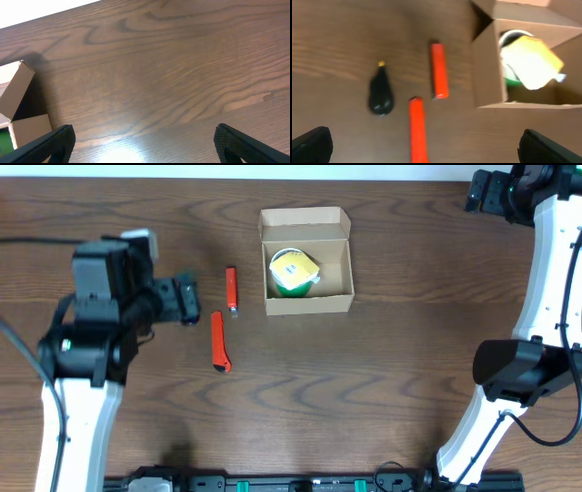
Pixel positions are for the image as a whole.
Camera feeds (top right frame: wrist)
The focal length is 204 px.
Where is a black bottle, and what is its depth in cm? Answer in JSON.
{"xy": [380, 94], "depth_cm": 33.8}
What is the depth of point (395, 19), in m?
0.411
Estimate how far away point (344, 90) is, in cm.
35.5
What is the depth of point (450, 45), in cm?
41.7
